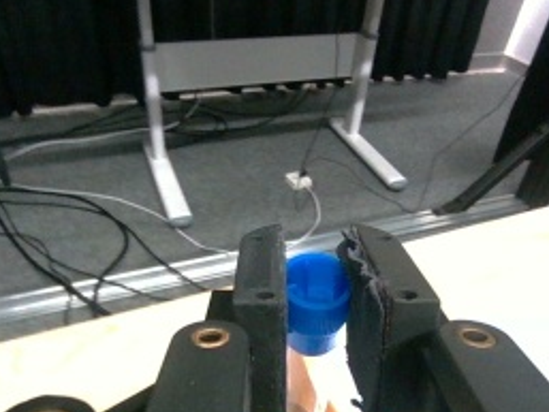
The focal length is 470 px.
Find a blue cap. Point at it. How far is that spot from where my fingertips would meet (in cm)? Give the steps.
Where the fingertips would meet: pixel (310, 281), depth ≈ 11.4 cm
Blue cap: pixel (317, 302), depth ≈ 9.5 cm
Forward = object depth − fingertip depth = 9.5 − 11.4 = -1.9 cm
Right of the fingertips ≈ 0.0 cm
Down from the fingertips ≈ 0.3 cm
Straight-line distance = √(forward² + right² + down²) = √((-1.9)² + 0.0² + 0.3²) = 1.9 cm
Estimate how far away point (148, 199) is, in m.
1.444
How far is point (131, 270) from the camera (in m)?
1.200
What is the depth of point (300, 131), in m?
1.856
